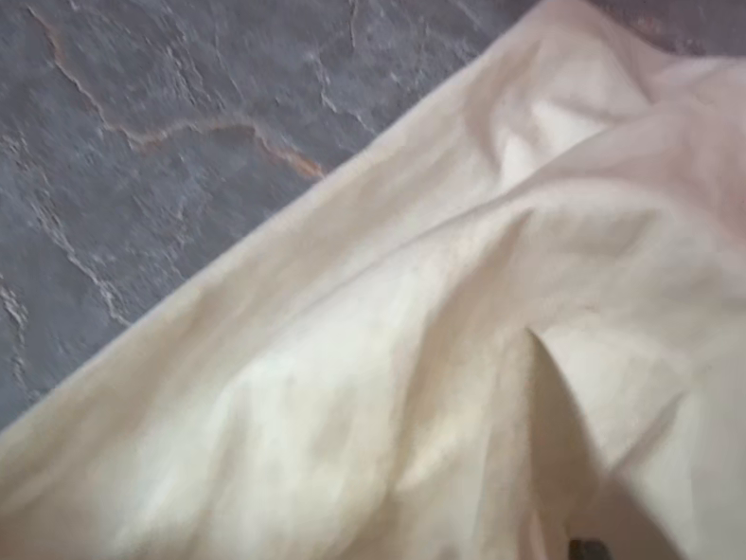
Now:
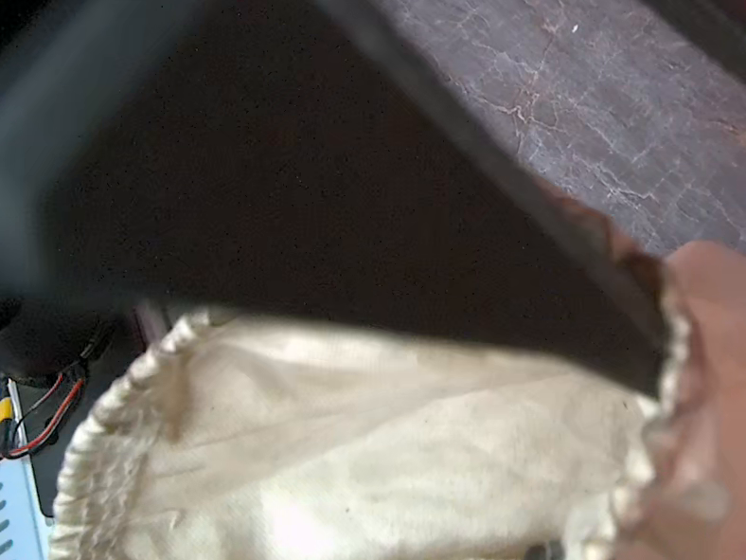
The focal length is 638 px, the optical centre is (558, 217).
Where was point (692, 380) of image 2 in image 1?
moved
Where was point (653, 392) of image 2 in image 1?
moved
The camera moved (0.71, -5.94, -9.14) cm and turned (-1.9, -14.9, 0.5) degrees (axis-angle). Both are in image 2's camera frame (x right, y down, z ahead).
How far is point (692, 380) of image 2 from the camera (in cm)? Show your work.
In image 1: it moved, so can't triangulate
Estimated depth: about 7.9 cm
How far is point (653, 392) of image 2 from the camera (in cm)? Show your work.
In image 1: it moved, so can't triangulate
Estimated depth: about 7.5 cm
